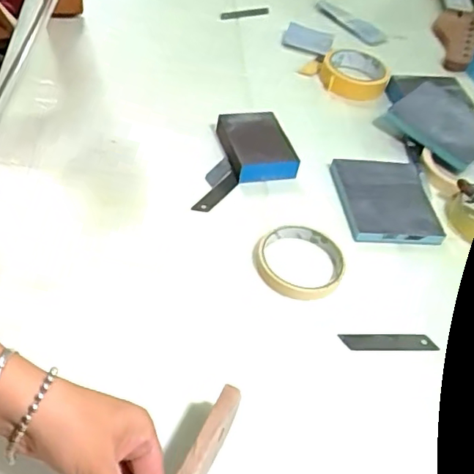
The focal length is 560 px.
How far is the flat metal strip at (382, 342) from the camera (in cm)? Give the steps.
Edge pixels: (343, 342), (434, 342)
Actual size ≈ 8.3 cm
Apparent size = 434 − 343 = 91 px
Depth = focal length × actual size ÷ apparent size = 560 × 8.3 ÷ 91 = 51.1 cm
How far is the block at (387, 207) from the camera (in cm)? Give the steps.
Edge pixels: (332, 161), (441, 243)
Actual size ≈ 14.8 cm
Apparent size = √((441 − 332)² + (243 − 161)²) = 136 px
Depth = focal length × actual size ÷ apparent size = 560 × 14.8 ÷ 136 = 60.9 cm
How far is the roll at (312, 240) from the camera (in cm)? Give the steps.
Edge pixels: (252, 261), (344, 261)
Actual size ≈ 9.0 cm
Apparent size = 344 − 252 = 92 px
Depth = focal length × actual size ÷ apparent size = 560 × 9.0 ÷ 92 = 54.8 cm
